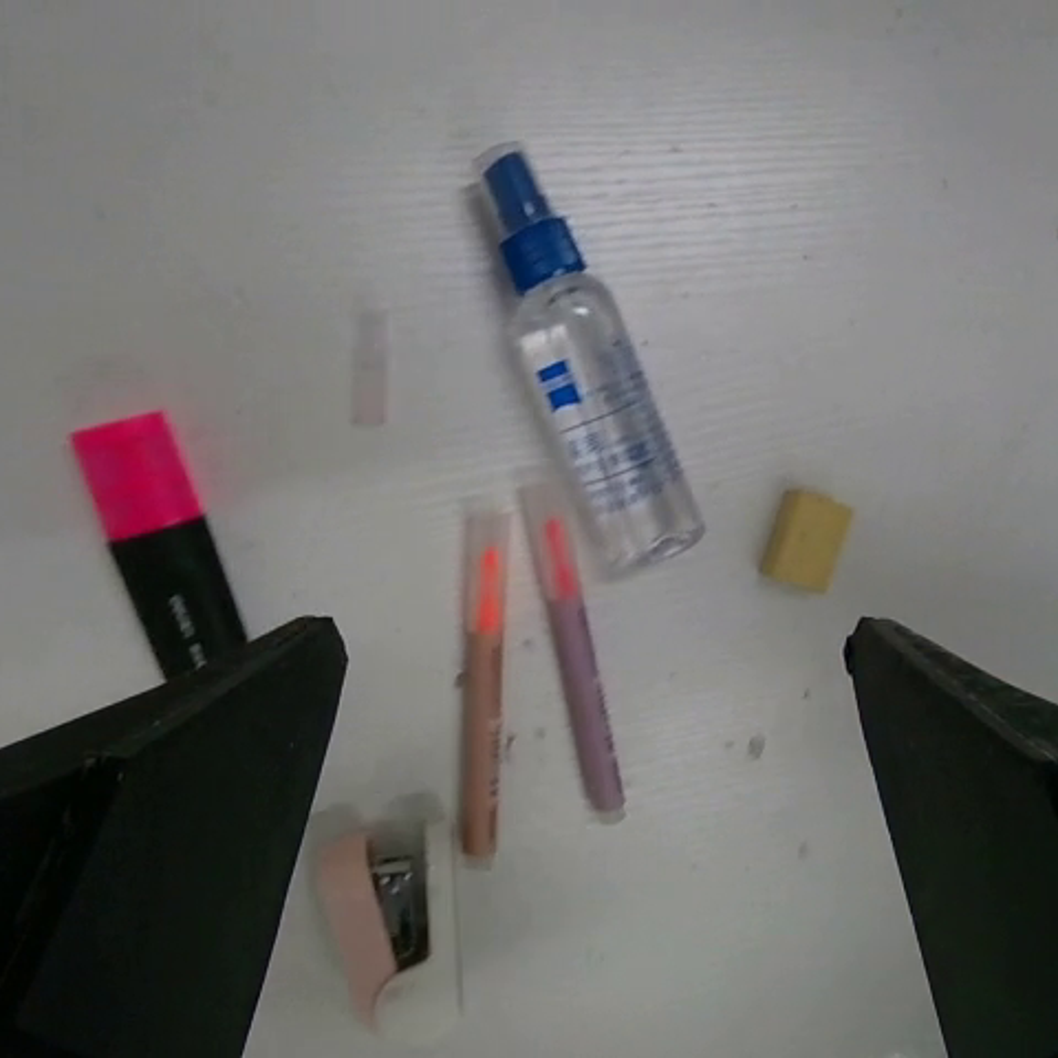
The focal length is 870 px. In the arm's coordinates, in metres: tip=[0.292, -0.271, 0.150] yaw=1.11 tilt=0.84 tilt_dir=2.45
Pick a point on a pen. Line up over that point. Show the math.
Pen: pixel (545, 512)
Going straight down, the gripper lands at: (505, 561)
Error right in the picture ≈ 0.013 m
Error up in the picture ≈ 0.016 m
Picture right, in the arm's axes = (cos(yaw), sin(yaw)) = (cos(1.11), sin(1.11)) = (0.445, 0.896)
Picture up, in the arm's axes = (-sin(yaw), cos(yaw)) = (-0.896, 0.445)
Move = error right * picture right + error up * picture up = 0.013 * (0.445, 0.896) + 0.016 * (-0.896, 0.445) = (-0.009, 0.019) m
Goal = tip + move = (0.292, -0.271) + (-0.009, 0.019) = (0.283, -0.252) m
Length of the move = sqrt((-0.009)^2 + 0.019^2) = 0.021 m
Lined up before moving (within 0.02 m)? 0.021 >= 0.02, so no
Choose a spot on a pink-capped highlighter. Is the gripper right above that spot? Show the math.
Pink-capped highlighter: pixel (128, 457)
Going straight down, the gripper lands at: (505, 561)
Error right in the picture ≈ -0.106 m
Error up in the picture ≈ 0.033 m
Picture right, in the arm's axes = (cos(yaw), sin(yaw)) = (cos(1.11), sin(1.11)) = (0.445, 0.896)
Picture up, in the arm's axes = (-sin(yaw), cos(yaw)) = (-0.896, 0.445)
Move = error right * picture right + error up * picture up = -0.106 * (0.445, 0.896) + 0.033 * (-0.896, 0.445) = (-0.077, -0.080) m
Goal = tip + move = (0.292, -0.271) + (-0.077, -0.080) = (0.215, -0.351) m
Length of the move = sqrt((-0.077)^2 + (-0.080)^2) = 0.111 m
Lined up (within 0.02 m)? 0.111 >= 0.02, so no
